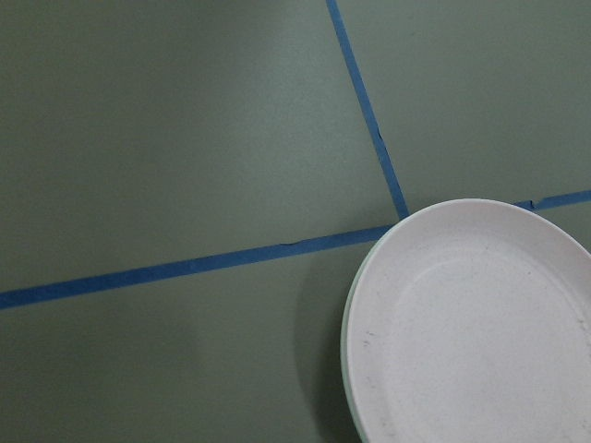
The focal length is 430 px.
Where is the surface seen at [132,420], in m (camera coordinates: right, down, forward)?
(-0.095, 0.115, 0.249)

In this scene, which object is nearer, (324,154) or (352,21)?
(324,154)

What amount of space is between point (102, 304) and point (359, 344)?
0.163m

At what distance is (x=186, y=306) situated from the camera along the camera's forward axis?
27.7 cm

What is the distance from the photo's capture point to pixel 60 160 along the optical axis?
0.974 ft

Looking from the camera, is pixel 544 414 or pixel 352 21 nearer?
pixel 544 414

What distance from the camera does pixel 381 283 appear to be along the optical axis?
0.291m

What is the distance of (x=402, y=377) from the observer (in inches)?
11.08

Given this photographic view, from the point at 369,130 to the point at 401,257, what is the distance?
119mm

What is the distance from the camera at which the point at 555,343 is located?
0.315m

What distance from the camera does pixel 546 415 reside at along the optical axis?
295mm

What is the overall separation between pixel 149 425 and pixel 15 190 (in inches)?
6.92

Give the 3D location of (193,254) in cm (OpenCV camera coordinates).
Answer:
(-6.9, 2.1, 29.1)

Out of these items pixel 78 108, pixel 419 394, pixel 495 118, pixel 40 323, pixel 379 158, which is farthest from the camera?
pixel 495 118

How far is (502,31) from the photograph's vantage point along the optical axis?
17.67 inches

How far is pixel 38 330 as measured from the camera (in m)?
0.256

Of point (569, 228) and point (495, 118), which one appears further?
point (495, 118)

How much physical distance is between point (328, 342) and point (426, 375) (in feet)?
0.227

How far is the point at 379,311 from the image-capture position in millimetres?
288

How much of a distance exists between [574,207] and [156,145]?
36.0 centimetres

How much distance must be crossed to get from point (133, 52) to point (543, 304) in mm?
374

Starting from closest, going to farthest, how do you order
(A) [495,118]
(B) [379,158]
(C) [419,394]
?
1. (C) [419,394]
2. (B) [379,158]
3. (A) [495,118]

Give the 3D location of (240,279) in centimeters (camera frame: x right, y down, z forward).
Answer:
(-3.7, 3.8, 29.1)
